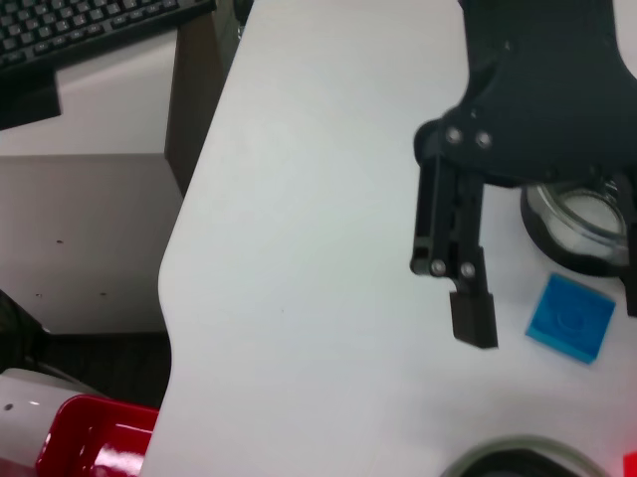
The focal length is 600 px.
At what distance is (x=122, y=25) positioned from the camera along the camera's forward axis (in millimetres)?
659

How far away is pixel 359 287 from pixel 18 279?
71.6cm

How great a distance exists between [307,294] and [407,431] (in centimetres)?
8.2

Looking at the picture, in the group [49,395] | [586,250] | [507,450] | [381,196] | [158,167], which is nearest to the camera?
[507,450]

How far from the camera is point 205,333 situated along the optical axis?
299mm

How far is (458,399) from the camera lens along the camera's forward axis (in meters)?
0.280

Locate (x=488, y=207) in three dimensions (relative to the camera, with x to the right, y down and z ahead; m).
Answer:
(0.088, -0.019, 0.326)

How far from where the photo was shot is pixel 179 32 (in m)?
0.680

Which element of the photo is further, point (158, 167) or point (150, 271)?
point (150, 271)

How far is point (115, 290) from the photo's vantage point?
2.937ft

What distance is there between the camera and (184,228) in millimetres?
328

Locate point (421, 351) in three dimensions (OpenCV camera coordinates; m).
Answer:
(0.047, 0.053, 0.291)

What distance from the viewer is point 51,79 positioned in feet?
2.147

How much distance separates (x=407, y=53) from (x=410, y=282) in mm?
157

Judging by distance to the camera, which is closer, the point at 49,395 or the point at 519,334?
the point at 519,334

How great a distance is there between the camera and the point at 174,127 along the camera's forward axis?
64.6 centimetres

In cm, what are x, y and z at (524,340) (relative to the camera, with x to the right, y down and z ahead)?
(9.6, 4.7, 29.1)

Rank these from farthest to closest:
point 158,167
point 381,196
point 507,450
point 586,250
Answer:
point 158,167 > point 381,196 > point 586,250 > point 507,450

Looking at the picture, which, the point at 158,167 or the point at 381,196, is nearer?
the point at 381,196

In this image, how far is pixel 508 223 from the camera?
1.052ft

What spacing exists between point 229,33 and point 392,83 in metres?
0.550

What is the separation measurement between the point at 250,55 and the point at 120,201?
36.3cm

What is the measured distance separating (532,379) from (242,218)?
0.168 metres
